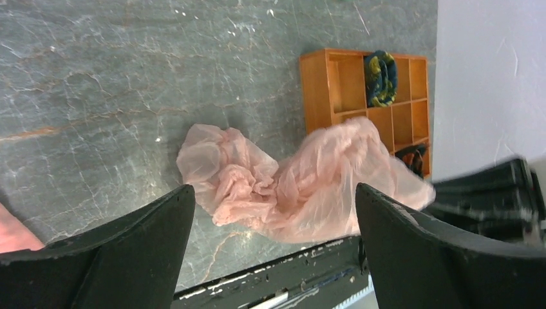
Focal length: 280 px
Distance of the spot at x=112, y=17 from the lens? Estimated at 24.2 centimetres.
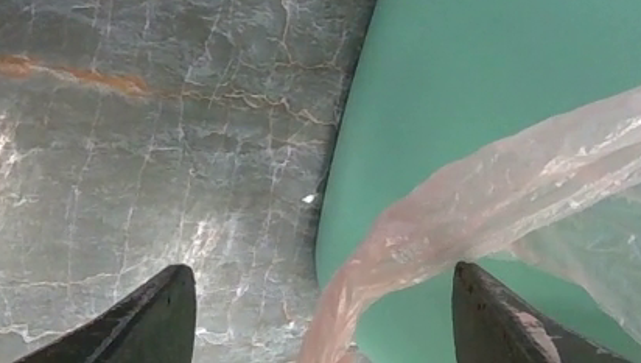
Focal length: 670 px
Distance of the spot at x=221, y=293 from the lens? Estimated at 25.2 centimetres.
